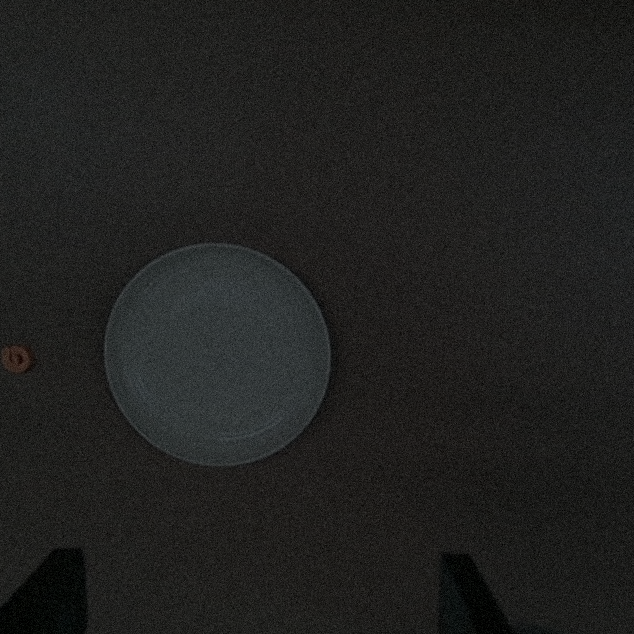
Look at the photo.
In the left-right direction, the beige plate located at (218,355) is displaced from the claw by 2.6 inches left.
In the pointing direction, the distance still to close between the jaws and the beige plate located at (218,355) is 15.3 inches.
